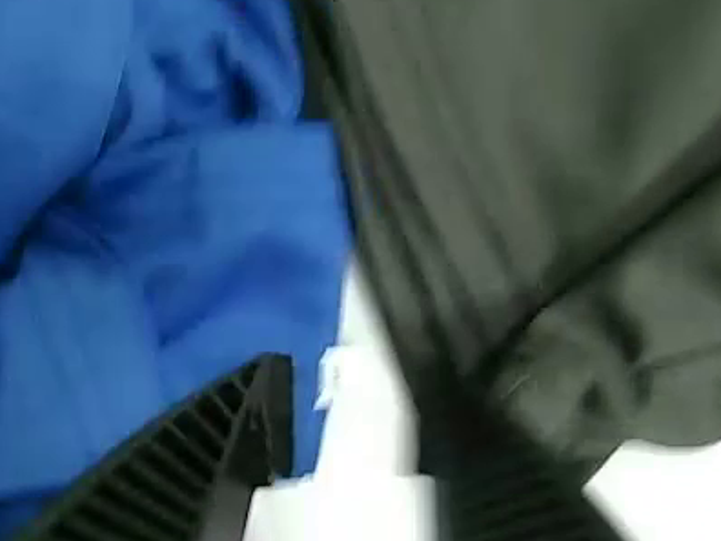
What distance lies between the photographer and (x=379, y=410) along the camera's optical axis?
216 millimetres

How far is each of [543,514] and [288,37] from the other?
122 mm

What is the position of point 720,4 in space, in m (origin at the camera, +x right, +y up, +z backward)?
(0.079, 0.059, -0.185)

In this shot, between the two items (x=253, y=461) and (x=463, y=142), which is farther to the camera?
(x=463, y=142)

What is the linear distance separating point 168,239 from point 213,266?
0.46 inches

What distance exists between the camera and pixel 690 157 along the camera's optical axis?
194 millimetres

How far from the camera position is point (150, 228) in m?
0.18

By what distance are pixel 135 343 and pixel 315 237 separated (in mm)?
47

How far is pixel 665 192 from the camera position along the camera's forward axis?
0.647 ft

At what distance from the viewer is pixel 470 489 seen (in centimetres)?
10.1

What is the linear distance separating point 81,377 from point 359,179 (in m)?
0.08

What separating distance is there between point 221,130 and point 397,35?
0.155 ft

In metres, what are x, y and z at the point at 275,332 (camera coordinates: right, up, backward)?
(-0.021, -0.015, -0.198)

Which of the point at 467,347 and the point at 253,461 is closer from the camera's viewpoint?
the point at 253,461

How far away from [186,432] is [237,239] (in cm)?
7.7

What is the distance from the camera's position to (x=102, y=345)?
0.18 metres

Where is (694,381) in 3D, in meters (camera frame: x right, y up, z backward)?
(0.080, -0.027, -0.202)

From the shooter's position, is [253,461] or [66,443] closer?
[253,461]

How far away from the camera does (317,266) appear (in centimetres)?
19.5

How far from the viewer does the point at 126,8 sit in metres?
0.17

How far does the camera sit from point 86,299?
0.18m
